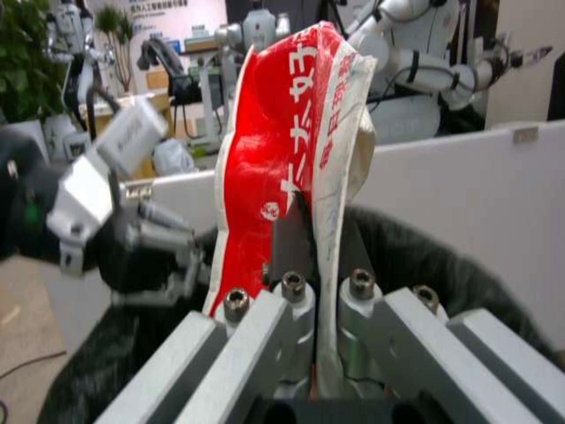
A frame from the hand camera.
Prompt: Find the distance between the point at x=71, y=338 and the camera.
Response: about 0.527 metres

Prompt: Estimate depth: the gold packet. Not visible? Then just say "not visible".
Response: not visible

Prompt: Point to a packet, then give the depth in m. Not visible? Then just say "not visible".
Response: x=282, y=164, 0.147 metres

